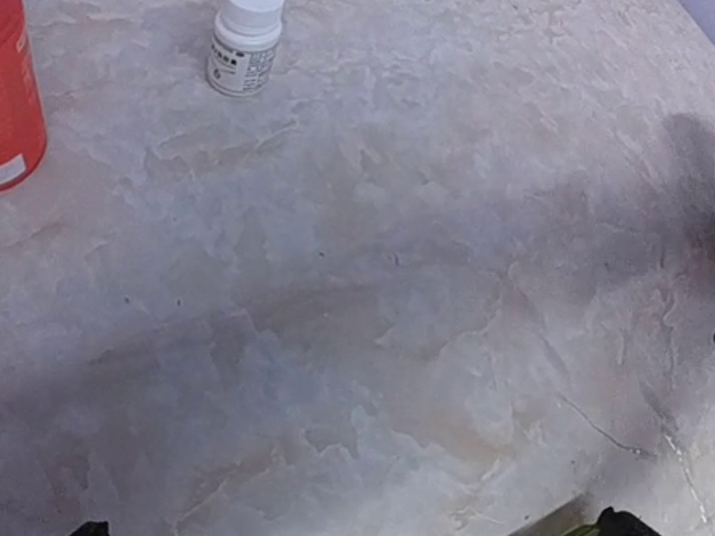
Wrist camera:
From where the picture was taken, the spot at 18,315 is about 203 millimeters away.
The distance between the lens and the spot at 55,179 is 232 millimeters.
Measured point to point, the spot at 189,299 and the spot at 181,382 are 36 millimeters apart.
